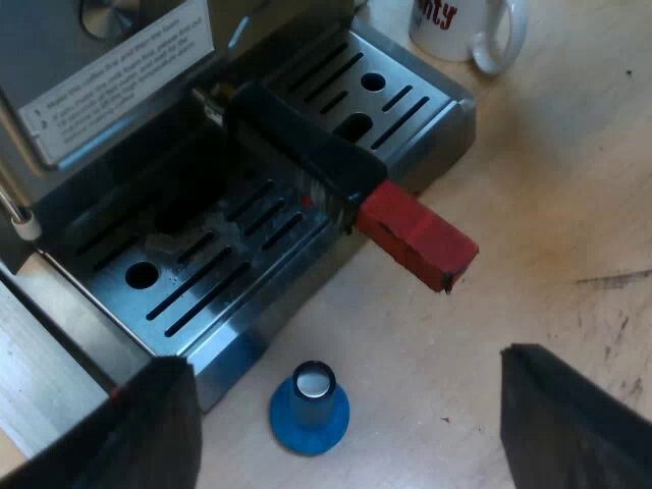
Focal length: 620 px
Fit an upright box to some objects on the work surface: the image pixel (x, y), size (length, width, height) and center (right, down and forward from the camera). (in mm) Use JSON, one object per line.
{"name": "blue coffee tamper", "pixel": [310, 413], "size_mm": [48, 39, 70], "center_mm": [-10, 98, 363]}

